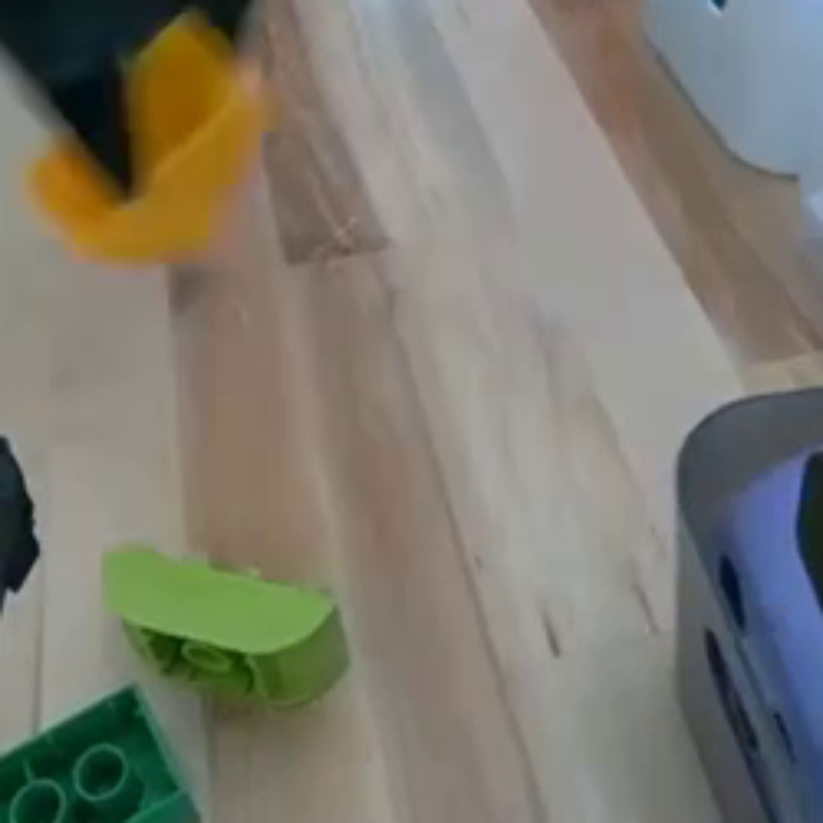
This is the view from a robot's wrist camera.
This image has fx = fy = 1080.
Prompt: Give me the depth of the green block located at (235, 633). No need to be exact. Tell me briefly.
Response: Close to 10 inches.

